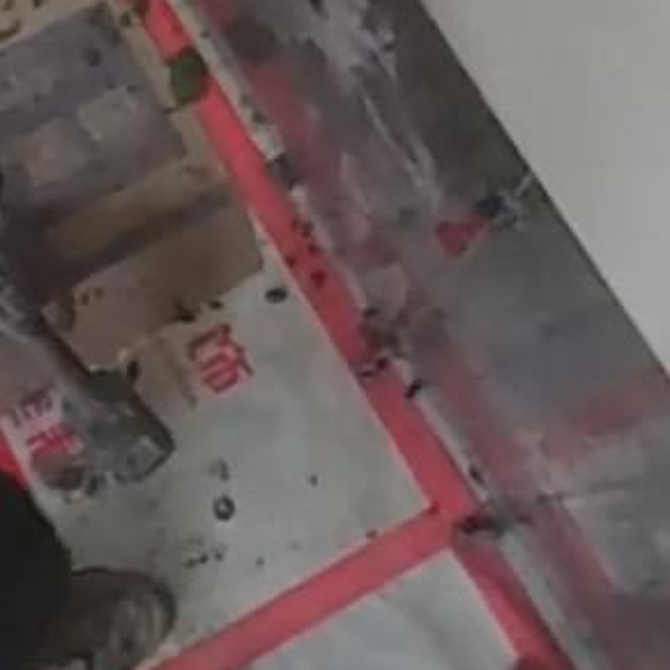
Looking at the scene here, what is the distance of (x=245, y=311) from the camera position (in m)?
1.425

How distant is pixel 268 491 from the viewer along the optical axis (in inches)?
55.23

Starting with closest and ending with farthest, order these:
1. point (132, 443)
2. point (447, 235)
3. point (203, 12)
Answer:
point (447, 235), point (132, 443), point (203, 12)

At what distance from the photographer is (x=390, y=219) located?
4.806 ft

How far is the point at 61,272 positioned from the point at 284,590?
0.400 meters

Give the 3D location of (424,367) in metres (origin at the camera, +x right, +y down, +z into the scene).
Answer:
(0.090, 0.031, 1.390)

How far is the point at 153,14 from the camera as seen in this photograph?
1.463 meters

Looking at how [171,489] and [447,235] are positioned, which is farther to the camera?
[171,489]

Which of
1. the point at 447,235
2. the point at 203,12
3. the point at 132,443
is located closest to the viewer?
the point at 447,235

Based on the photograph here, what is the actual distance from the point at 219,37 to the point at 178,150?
5.65 inches

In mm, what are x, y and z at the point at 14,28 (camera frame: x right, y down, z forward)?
(-360, -343, 1460)

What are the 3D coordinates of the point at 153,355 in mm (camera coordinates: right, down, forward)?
(-193, 21, 1421)

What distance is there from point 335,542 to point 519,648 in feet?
0.669

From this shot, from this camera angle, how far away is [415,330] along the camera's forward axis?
4.421ft

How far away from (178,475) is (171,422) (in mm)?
54

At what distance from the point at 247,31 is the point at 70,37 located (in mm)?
208

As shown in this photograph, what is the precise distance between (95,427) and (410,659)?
0.390m

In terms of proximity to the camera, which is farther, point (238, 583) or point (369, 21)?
point (238, 583)

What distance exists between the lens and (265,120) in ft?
4.796

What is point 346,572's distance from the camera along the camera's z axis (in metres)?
1.400

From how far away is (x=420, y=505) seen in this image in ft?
4.607

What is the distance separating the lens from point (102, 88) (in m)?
1.445

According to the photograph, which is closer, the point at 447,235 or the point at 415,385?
the point at 447,235
